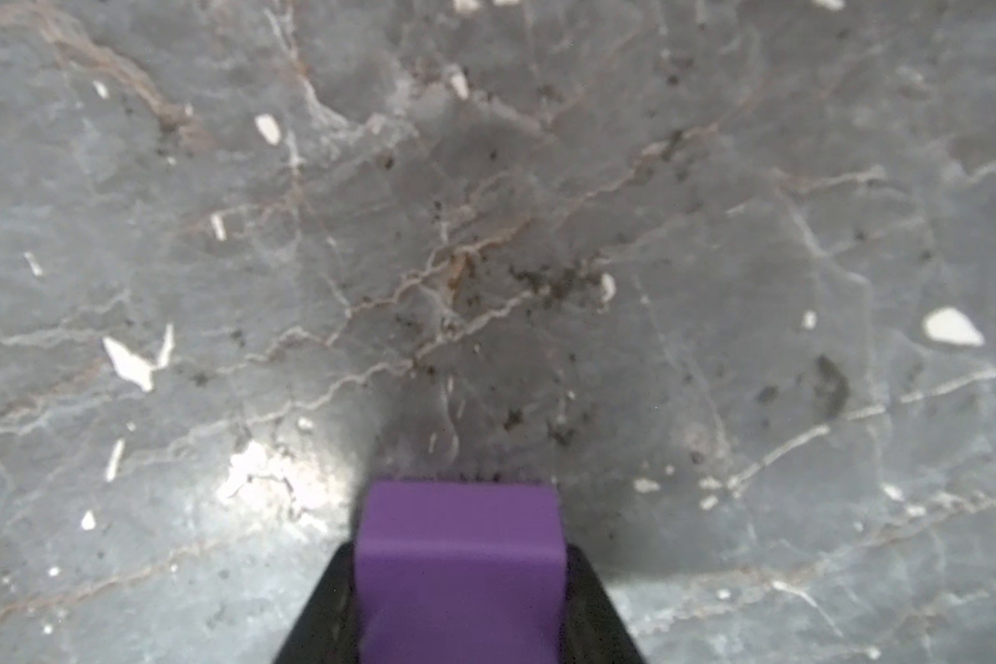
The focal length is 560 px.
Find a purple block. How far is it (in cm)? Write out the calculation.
Location: (457, 547)
Edges: (358, 595), (562, 603)
Apparent span = sqrt((562 - 358)**2 + (603 - 595)**2) = 204 px
Physical span ~ 2.9 cm
Depth = focal length * physical span / apparent span = 560 * 2.9 / 204 = 8.0 cm
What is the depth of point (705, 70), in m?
0.08
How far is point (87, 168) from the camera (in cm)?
8.1
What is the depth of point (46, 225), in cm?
8.3
